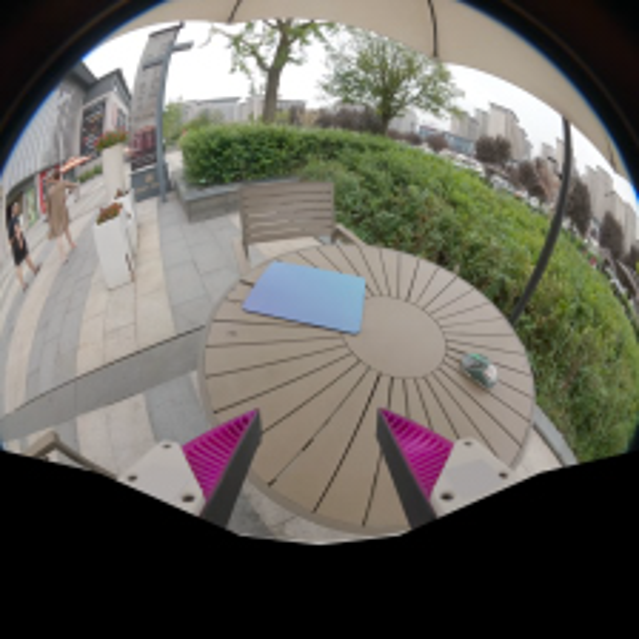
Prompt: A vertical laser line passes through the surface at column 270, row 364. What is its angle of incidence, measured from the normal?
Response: 0 deg

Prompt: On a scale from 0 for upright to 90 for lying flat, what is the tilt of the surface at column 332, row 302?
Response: 90 deg

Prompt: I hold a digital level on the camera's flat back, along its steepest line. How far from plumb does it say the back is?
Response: 43 deg

